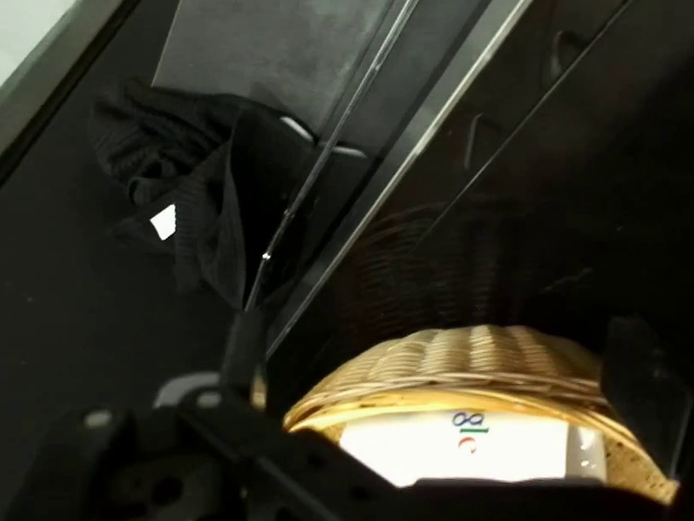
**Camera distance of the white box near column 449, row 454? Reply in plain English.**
32.3 cm, roughly.

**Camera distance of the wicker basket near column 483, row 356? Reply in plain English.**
30.8 cm, roughly.

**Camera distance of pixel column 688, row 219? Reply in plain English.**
26.5 cm, roughly.

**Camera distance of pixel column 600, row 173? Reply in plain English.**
25.3 cm, roughly.

